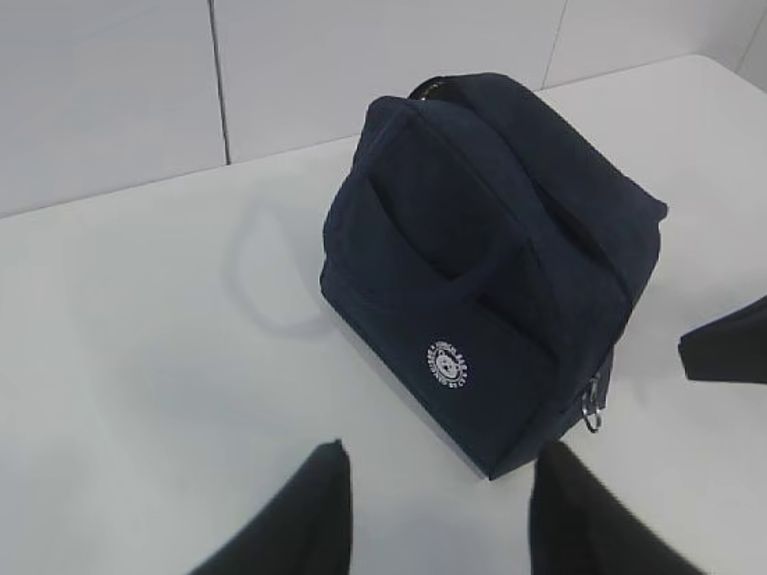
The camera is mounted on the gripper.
**how far ahead along the gripper direction is the small round white logo @ (446, 361)
Measure in cm. Just the number.**
29

**Where does the bag @ (492, 249) sit, left or right, with respect to the gripper?**
right

**Estimate depth: the bag @ (492, 249). Measure in cm. Just the number.**
37

